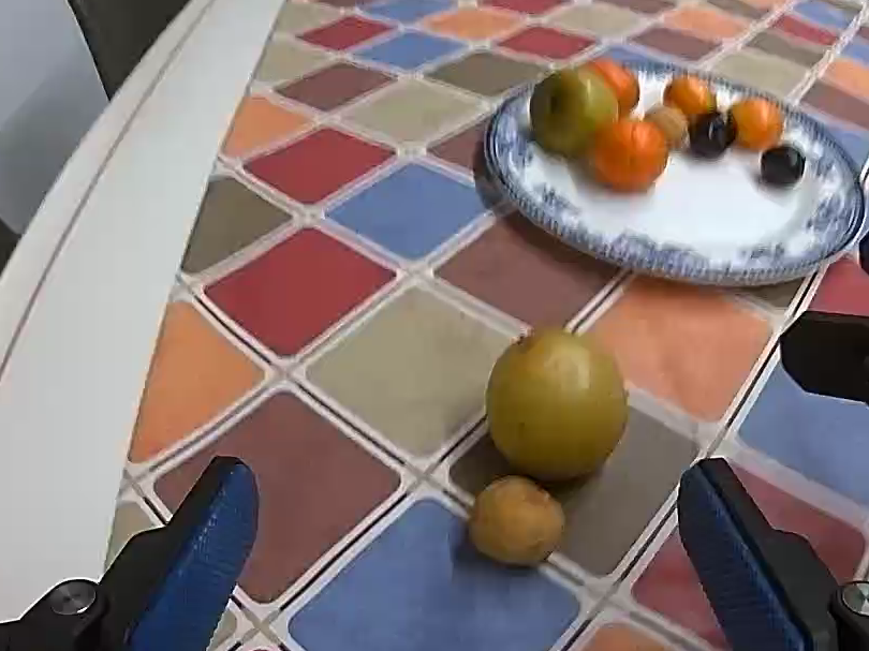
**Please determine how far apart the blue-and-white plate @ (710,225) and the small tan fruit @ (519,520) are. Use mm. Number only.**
195

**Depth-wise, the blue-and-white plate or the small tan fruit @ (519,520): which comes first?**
small tan fruit

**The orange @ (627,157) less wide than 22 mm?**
nope

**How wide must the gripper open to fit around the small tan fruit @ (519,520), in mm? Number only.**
28

